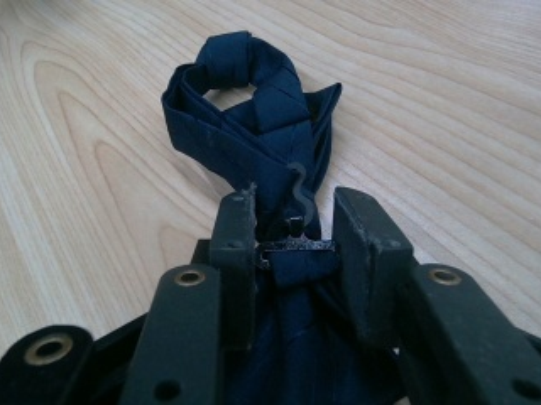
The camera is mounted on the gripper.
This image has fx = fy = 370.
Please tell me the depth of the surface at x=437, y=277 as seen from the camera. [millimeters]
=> 71 mm or so.
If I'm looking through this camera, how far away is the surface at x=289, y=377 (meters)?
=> Its depth is about 0.081 m.
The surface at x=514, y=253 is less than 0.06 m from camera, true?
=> No.
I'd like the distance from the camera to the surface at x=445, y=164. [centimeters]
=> Roughly 12.0 cm from the viewpoint.
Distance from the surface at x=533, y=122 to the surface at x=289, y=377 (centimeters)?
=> Straight line: 11.3 cm.
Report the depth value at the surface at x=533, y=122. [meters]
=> Roughly 0.122 m.
